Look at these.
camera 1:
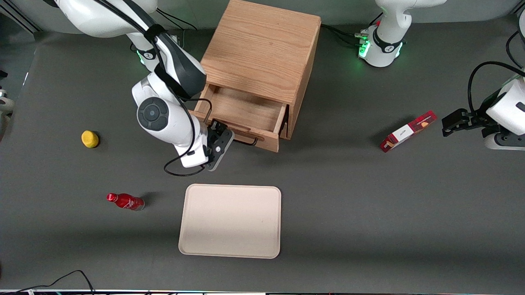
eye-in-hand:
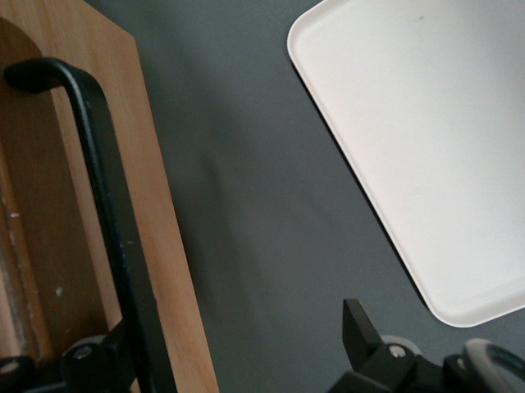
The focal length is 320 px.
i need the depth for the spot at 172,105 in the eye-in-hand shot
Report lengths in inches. around 15.6 inches
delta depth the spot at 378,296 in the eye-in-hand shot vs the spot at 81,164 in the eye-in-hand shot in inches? around 8.2 inches
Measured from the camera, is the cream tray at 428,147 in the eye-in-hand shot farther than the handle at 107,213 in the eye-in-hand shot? yes
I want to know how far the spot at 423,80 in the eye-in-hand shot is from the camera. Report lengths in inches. around 13.2 inches
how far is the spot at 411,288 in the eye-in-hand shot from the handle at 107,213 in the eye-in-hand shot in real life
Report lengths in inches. around 13.4 inches
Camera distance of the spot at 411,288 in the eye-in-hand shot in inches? around 13.9 inches
